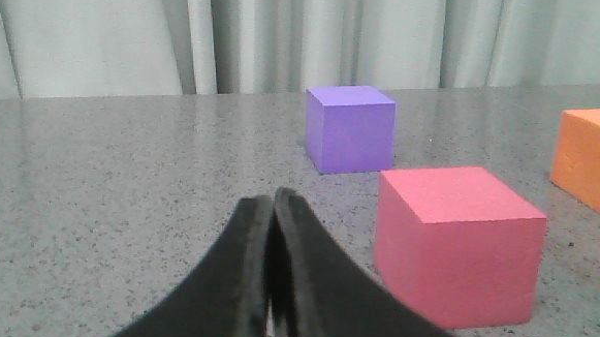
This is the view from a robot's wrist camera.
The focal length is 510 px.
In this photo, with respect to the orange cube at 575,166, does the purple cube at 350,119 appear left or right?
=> Left.
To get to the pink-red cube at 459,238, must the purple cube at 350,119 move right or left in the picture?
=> Right.
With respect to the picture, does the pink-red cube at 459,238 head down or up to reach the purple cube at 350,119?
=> Up.
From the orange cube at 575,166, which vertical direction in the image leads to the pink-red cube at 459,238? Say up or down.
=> Down.
